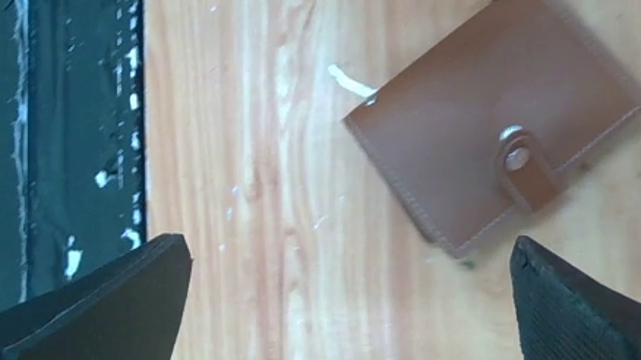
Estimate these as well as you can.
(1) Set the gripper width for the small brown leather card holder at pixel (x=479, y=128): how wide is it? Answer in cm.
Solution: 10.6 cm
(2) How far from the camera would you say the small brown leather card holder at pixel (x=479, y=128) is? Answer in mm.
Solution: 266 mm
